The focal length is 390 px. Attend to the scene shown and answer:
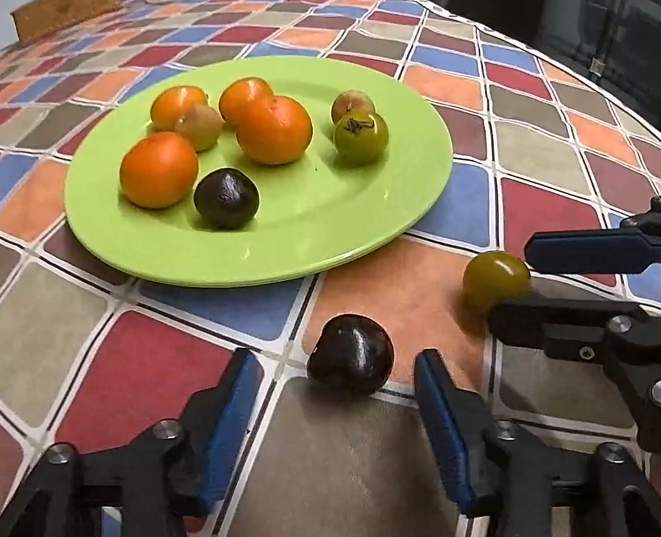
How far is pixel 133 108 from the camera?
0.222 meters

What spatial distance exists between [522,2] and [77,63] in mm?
2643

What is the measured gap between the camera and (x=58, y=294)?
0.489ft

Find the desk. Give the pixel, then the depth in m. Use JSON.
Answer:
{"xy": [558, 129], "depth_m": 0.259}

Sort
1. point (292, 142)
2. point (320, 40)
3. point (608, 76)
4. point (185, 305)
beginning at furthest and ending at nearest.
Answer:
point (608, 76) > point (320, 40) > point (292, 142) > point (185, 305)

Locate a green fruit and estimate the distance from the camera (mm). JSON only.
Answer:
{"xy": [496, 280], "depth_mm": 132}

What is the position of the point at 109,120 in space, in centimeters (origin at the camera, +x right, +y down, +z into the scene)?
(-14.7, -9.8, 21.1)

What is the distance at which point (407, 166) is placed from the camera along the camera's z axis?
0.607 ft

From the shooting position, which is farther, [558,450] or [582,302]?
[582,302]

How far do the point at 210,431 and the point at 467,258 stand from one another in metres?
0.134

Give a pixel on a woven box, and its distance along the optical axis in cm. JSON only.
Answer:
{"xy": [67, 4], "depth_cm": 52.1}

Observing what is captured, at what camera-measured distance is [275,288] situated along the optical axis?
6.08 inches

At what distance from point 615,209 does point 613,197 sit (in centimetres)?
1.4

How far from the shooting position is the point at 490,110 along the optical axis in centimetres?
26.7

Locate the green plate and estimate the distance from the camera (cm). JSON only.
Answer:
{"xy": [402, 204], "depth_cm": 16.3}

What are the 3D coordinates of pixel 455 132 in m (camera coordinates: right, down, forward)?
(0.085, -0.092, 0.239)

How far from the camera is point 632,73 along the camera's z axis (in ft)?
2.710

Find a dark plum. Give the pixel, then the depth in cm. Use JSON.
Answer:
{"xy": [351, 355], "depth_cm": 11.5}

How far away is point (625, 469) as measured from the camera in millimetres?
55

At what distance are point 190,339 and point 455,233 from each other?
128 mm

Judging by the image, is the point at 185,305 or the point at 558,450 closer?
the point at 558,450

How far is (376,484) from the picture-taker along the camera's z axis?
4.27 inches
